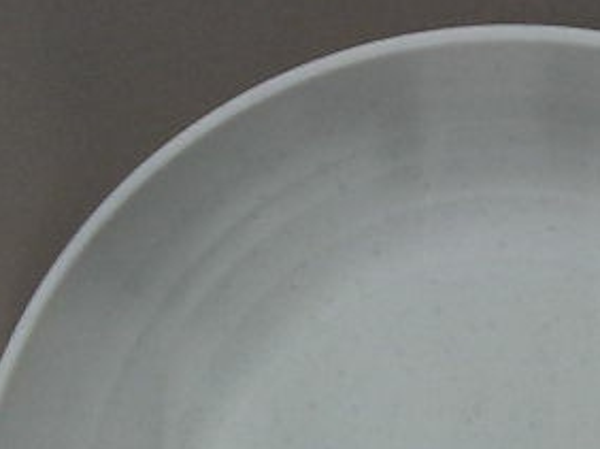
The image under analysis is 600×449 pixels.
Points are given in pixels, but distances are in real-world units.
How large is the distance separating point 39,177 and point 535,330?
0.108m

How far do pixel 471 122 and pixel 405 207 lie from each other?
0.022 meters

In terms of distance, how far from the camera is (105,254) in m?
0.186

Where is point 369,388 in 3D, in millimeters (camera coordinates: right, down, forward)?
(13, 32, 192)

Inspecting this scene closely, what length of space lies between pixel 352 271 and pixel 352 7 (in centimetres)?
5.3

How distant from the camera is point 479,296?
0.186 m

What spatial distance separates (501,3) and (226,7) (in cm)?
5.6

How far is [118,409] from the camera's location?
0.196 m

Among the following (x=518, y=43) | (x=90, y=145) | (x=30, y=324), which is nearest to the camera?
(x=518, y=43)

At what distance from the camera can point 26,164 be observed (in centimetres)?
21.8

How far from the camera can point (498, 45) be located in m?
0.165

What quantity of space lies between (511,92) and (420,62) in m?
0.017

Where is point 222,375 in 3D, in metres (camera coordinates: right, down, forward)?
(-0.015, 0.030, 0.198)

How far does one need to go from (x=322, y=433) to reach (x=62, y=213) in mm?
71

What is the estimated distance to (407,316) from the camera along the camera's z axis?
0.623 ft

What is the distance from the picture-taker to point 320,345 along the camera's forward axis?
195 millimetres

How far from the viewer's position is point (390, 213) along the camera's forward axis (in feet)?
0.619

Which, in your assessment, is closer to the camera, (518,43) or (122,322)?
(518,43)

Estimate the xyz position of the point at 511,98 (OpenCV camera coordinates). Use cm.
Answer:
(3.7, -2.2, 17.1)

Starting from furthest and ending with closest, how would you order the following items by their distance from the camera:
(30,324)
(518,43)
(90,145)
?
1. (90,145)
2. (30,324)
3. (518,43)

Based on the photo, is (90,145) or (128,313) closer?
(128,313)

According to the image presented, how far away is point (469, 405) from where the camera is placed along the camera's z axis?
18.5 cm
